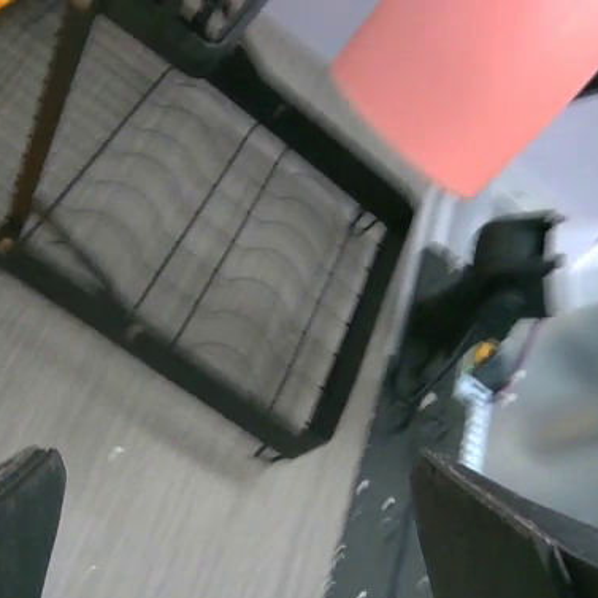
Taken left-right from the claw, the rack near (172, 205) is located 5.6 cm left.
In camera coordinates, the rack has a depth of 50.8 cm.
